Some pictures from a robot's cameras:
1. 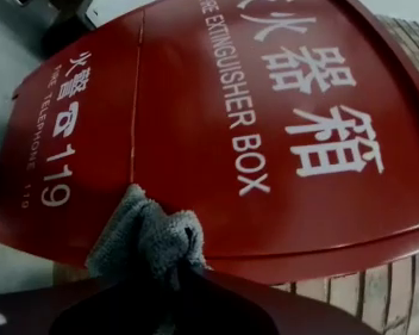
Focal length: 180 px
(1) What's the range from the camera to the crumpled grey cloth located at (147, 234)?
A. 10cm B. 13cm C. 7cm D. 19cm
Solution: A
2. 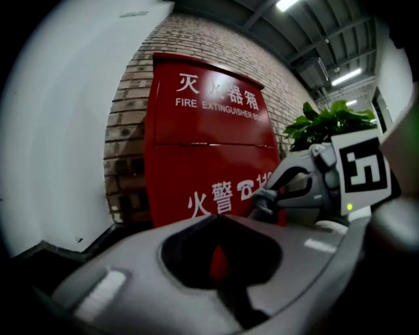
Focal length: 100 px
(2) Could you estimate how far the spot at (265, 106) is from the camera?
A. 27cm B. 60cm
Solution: A
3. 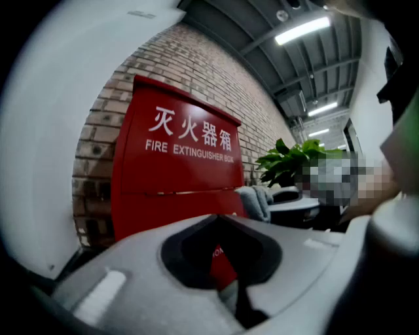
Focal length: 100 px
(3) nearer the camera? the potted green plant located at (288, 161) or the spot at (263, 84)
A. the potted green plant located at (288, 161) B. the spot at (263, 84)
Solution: A
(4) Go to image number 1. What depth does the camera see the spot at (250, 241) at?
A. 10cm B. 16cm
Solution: A
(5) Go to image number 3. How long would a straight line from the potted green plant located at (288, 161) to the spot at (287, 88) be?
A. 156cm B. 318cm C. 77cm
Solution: B
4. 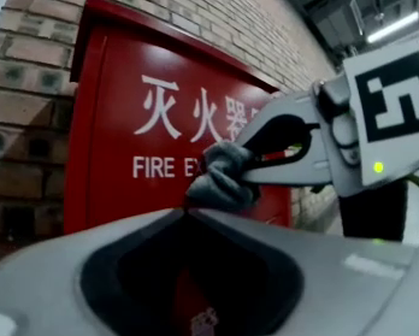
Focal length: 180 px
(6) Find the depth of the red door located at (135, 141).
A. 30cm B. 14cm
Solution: B
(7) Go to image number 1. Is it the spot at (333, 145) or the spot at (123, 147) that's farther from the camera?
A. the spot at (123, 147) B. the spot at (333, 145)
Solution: A
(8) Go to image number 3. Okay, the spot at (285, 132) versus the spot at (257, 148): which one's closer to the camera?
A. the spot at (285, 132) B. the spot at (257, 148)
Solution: B
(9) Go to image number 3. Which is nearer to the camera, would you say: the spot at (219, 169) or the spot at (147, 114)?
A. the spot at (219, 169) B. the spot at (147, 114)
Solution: B
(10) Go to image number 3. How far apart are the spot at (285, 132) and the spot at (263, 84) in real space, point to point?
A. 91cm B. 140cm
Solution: B
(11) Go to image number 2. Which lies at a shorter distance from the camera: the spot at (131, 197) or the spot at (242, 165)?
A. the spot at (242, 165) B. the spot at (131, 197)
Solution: A
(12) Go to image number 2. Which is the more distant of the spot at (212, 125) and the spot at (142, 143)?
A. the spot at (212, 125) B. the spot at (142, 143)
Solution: B
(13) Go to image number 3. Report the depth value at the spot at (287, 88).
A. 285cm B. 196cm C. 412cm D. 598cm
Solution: B
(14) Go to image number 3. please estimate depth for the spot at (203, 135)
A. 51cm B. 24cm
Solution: B
